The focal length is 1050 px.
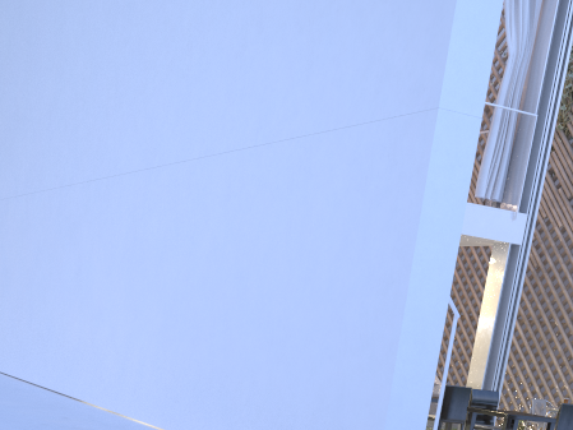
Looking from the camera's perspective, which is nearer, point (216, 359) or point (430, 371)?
point (430, 371)

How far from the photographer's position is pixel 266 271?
17.2ft

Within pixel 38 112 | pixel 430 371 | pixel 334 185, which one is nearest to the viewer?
pixel 430 371

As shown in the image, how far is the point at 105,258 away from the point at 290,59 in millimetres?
2374

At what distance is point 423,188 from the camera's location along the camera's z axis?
425 centimetres

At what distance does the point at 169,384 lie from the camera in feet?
19.9

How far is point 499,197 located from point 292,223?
222cm

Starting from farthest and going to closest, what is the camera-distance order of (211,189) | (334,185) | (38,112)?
(38,112) → (211,189) → (334,185)

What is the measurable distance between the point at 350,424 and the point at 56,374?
13.3 ft

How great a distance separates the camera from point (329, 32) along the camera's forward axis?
506 centimetres

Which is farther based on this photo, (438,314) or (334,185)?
(334,185)

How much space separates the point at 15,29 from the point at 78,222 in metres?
2.42

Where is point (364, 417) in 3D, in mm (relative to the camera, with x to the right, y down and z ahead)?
(322, 733, 4293)

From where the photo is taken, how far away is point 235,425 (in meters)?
5.27

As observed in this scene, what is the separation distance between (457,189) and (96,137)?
380 centimetres

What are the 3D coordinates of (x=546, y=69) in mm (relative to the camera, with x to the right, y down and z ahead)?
(1444, -712, 6989)

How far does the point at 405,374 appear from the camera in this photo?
4.20 m

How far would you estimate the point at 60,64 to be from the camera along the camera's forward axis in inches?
333

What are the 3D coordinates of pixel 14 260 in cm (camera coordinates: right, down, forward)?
(-221, 31, 921)

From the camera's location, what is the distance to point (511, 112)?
6931 mm

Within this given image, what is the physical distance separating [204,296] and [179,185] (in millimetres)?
730

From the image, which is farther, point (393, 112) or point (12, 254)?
point (12, 254)

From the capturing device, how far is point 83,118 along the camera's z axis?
7886mm
